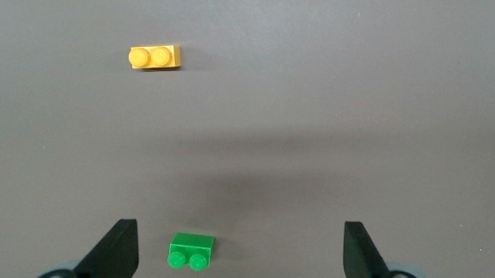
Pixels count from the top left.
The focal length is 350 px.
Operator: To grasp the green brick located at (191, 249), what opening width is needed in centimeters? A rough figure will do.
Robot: 6 cm
